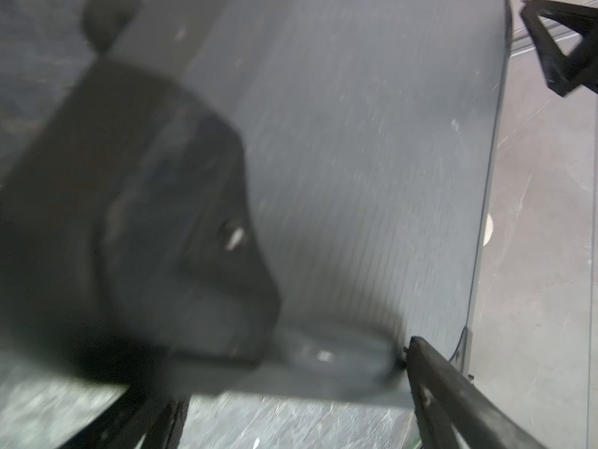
The depth at the point at x=30, y=98 is 0.10 m.
Straight-line distance, the point at x=380, y=67 to the point at x=555, y=234: 0.67 m.
In camera coordinates, the point at x=408, y=84 has a depth of 0.10 m.
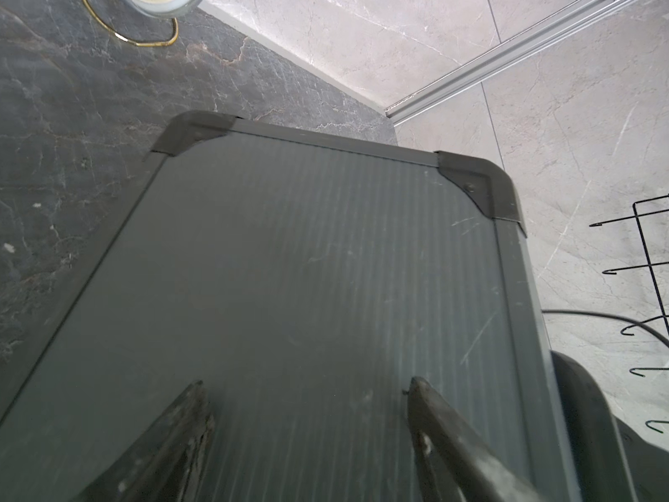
The depth at the point at x=610, y=139 is 0.52 m.
Straight-line distance, the point at x=54, y=150 to the point at x=610, y=139: 0.75 m.
In camera coordinates, the point at x=364, y=33 has a depth of 0.43 m.
